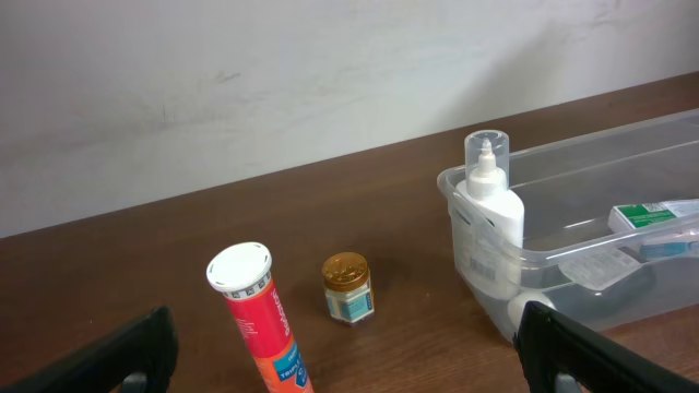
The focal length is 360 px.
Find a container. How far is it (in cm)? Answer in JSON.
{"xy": [629, 164], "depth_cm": 35.0}
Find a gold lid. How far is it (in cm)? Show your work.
Position in the image: (345, 266)
Opposite edges: (323, 276), (367, 267)
Span in pixels = √((367 - 323)² + (276 - 267)²) = 45 px
Real span ≈ 3.7 cm
Distance = focal length × real span / span in pixels = 360 × 3.7 / 45 = 29.6 cm
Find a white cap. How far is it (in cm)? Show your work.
Position in the image: (241, 263)
Opposite edges: (210, 281), (269, 251)
Span in pixels = √((269 - 210)² + (281 - 251)²) = 66 px
Real span ≈ 3.2 cm
Distance = focal length × real span / span in pixels = 360 × 3.2 / 66 = 17.5 cm
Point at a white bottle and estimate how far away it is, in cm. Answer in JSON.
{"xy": [494, 268], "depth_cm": 26.7}
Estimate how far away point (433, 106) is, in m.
0.635
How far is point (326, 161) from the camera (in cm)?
62.8
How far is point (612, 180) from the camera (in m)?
0.357
